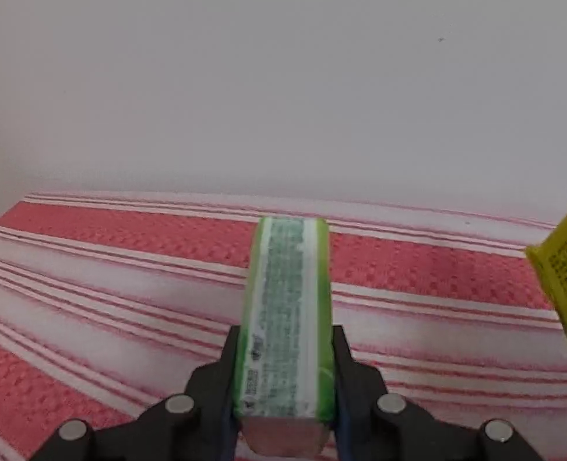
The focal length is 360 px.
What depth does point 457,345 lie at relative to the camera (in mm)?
181

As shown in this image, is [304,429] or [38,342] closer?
[304,429]

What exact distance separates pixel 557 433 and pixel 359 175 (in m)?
0.25

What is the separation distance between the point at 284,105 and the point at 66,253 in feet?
0.78

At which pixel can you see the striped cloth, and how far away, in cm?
[63,315], 22.3 cm

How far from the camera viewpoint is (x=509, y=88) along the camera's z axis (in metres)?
0.22

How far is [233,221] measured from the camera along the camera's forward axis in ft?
1.02

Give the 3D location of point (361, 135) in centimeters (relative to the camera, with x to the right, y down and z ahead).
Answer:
(6.4, -7.9, 28.3)

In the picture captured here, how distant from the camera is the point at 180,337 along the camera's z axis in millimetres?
203

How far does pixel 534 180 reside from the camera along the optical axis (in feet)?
0.83

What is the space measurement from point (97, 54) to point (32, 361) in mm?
282

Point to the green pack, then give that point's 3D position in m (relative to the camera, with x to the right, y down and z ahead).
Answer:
(289, 315), at (0.002, 0.025, 0.104)

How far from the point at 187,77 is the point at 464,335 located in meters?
0.29

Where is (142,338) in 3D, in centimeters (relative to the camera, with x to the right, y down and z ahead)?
(-8.9, 6.6, 20.4)

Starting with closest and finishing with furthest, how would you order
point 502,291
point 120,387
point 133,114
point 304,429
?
1. point 304,429
2. point 120,387
3. point 502,291
4. point 133,114

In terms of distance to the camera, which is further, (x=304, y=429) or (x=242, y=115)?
(x=242, y=115)

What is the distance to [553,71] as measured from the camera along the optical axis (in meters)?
0.20

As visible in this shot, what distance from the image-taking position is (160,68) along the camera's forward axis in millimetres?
289

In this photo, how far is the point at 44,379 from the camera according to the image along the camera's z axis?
6.85 inches
